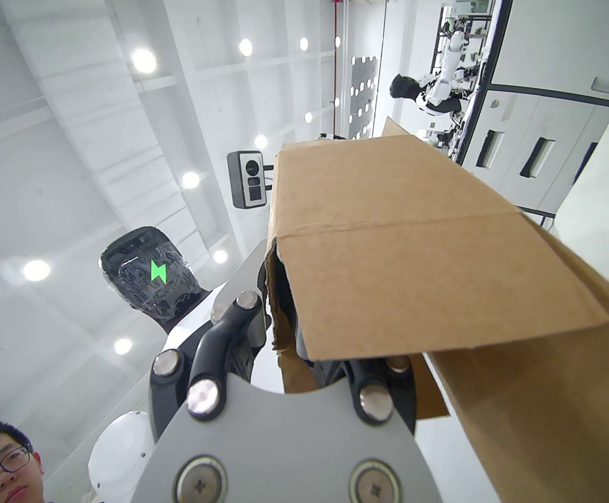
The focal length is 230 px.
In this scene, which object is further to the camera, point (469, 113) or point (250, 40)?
point (250, 40)

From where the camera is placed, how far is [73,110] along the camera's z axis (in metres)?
2.384

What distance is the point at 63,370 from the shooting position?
9.887 feet

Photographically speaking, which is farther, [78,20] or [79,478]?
[79,478]

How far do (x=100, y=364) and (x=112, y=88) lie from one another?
12.958 feet

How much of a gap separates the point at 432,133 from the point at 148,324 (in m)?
8.415

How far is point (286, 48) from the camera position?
479.6cm

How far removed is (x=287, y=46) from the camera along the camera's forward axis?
187.23 inches

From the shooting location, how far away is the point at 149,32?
118.10 inches

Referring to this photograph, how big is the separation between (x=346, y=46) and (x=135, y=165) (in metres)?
6.165

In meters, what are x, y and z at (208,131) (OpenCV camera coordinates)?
(-1.467, -1.942, 3.927)

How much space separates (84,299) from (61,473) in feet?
9.358

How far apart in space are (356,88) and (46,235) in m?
7.535

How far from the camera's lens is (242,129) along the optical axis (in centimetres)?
457.8

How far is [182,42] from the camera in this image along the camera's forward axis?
10.493ft

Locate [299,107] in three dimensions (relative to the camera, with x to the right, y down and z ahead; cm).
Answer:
(17.1, -349.1, 577.8)

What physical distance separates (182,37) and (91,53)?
1352mm

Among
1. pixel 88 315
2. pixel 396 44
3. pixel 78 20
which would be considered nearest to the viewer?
pixel 78 20

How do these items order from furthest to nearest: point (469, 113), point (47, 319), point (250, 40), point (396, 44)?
point (396, 44), point (250, 40), point (47, 319), point (469, 113)

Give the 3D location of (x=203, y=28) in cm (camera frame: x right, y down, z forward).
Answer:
(-142.4, -347.6, 348.1)

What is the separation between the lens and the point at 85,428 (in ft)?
11.197

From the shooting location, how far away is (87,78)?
7.936 feet

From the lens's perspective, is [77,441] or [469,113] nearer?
[469,113]
